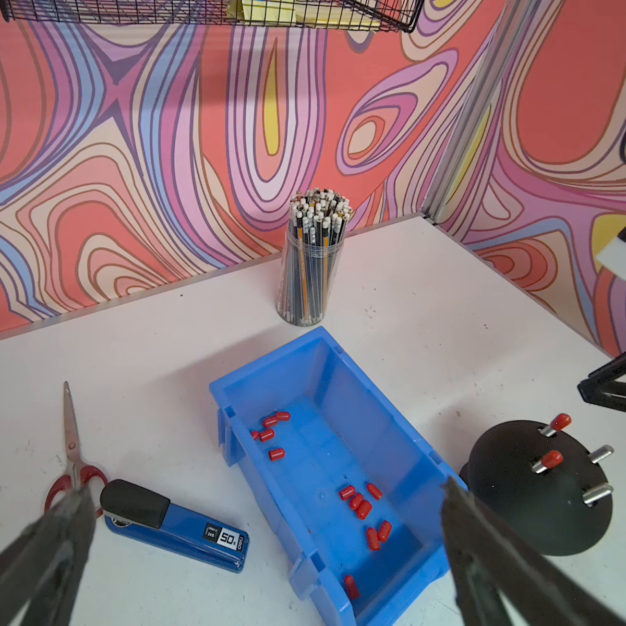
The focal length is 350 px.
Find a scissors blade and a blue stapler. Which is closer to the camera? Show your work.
Scissors blade: pixel (71, 437), depth ~ 42.2 cm
Blue stapler: pixel (141, 514), depth ~ 32.4 cm
Depths: 32.4 < 42.2
Closer: blue stapler
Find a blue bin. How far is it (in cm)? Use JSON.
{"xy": [346, 440], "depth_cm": 44.3}
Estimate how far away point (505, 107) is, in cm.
67.2
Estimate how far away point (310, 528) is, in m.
0.378
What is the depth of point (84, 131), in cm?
43.9
